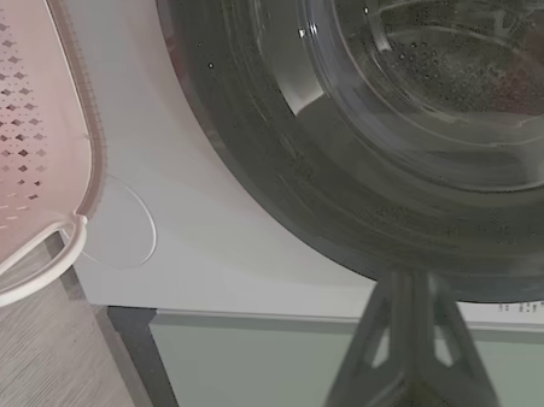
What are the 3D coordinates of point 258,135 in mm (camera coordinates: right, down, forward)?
(-8, -57, 522)

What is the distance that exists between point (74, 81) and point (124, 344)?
431 mm

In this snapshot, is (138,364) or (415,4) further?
(138,364)

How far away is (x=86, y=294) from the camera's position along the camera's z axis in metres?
0.753

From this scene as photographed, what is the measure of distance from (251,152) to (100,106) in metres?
0.172

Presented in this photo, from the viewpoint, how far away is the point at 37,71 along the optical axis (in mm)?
565

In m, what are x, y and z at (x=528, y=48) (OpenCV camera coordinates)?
(0.213, -0.133, 0.472)

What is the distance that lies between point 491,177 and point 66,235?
0.364 metres

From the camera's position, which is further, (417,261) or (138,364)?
(138,364)

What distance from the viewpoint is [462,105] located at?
20.27 inches

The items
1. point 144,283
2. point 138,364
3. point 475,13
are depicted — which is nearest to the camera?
point 475,13

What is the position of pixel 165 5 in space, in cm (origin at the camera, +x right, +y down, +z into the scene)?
(-7.5, -15.0, 49.8)

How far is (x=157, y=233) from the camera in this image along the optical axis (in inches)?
26.28

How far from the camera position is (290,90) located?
1.676ft

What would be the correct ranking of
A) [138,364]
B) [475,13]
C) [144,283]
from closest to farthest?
[475,13], [144,283], [138,364]

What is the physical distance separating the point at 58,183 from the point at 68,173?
12 millimetres

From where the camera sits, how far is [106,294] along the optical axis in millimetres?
744

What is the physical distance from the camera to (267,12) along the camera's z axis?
1.612 feet

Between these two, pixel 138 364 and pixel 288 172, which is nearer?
pixel 288 172

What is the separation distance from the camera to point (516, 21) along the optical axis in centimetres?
47.2

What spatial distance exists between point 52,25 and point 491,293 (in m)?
0.430

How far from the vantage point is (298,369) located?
2.336 ft

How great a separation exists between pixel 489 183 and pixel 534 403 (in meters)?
0.290
